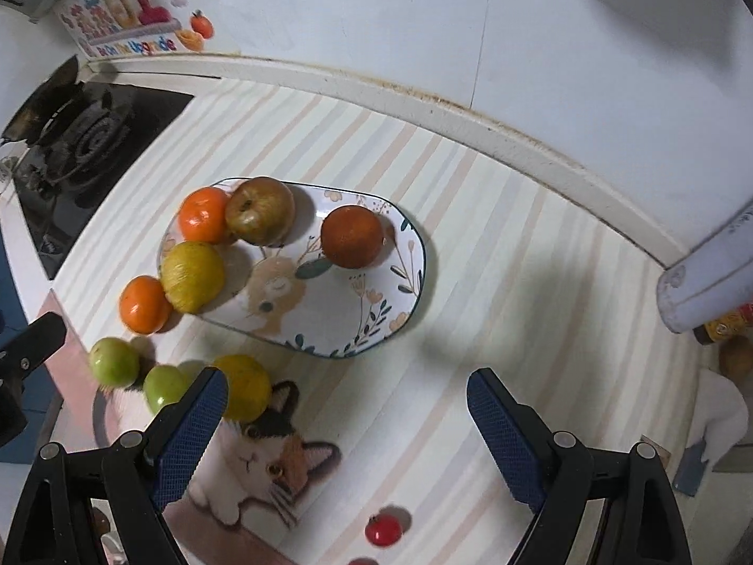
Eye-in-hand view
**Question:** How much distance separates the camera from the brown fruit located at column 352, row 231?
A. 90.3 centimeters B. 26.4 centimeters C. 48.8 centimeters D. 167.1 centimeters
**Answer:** B

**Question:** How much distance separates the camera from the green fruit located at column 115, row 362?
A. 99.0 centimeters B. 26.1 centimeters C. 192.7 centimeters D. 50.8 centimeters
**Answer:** B

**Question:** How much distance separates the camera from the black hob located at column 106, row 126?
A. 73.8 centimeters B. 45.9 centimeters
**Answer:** B

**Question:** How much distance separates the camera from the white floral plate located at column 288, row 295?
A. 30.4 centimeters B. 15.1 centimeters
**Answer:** A

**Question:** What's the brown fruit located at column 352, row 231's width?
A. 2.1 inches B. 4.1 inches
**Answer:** A

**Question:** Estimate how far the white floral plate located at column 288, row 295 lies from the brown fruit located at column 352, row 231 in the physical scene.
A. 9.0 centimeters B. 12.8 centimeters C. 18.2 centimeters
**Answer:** A

